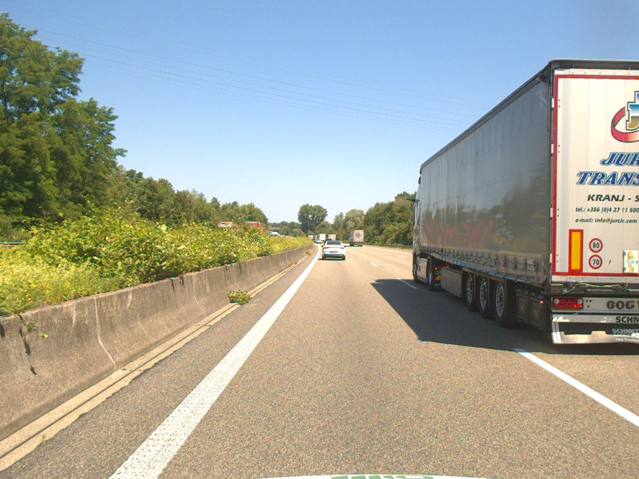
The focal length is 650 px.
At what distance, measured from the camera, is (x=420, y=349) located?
29.4 ft

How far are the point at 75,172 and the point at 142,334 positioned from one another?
57.2 metres

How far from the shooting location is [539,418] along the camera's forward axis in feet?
18.1

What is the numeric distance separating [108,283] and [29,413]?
3024 mm

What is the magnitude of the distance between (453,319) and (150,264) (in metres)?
5.87

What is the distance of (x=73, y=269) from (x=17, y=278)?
7.68 feet

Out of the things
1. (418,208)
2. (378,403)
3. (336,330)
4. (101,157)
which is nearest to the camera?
(378,403)

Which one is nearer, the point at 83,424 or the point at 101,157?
the point at 83,424

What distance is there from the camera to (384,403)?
6110 mm

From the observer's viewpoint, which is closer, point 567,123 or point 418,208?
point 567,123

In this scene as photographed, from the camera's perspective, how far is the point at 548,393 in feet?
21.0

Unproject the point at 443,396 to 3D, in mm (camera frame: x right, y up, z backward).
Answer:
(1219, -1474, -6330)

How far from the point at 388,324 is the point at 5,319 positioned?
739 centimetres

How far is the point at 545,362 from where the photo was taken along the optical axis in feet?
26.4

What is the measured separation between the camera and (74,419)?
5558 millimetres

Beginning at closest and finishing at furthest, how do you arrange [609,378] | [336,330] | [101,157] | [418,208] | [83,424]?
[83,424], [609,378], [336,330], [418,208], [101,157]

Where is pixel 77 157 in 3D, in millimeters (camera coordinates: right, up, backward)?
(-21479, 6958, -58465)

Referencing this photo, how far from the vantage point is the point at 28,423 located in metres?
5.32

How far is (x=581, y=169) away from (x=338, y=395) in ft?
13.0

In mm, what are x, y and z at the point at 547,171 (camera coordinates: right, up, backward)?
(3156, 900, -8830)

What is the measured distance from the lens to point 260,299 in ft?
52.9

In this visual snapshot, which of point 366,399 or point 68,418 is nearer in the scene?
point 68,418

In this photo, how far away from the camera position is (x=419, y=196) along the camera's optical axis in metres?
23.5
